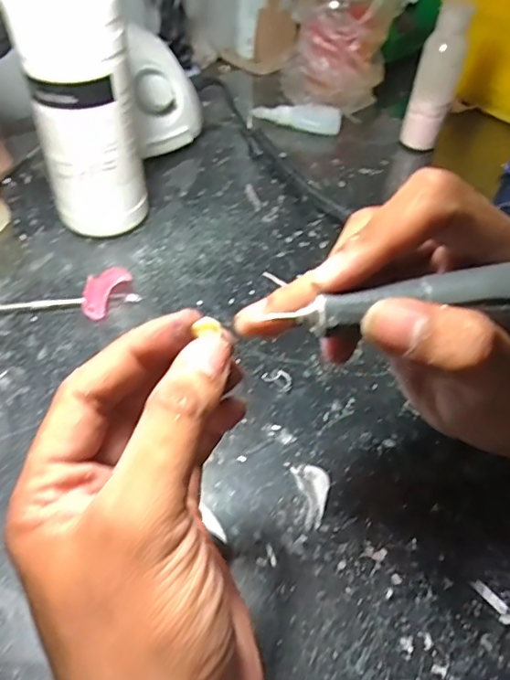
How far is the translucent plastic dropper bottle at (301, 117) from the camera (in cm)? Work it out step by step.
Edges: (250, 111), (341, 122)
Actual size ≈ 9.3 cm
Size in the image = sqrt((341 - 250)^2 + (122 - 111)^2) = 92 px
Focal length ≈ 520 px
Distance = focal length * actual size / size in the image = 520 * 9.3 / 92 = 52.6 cm
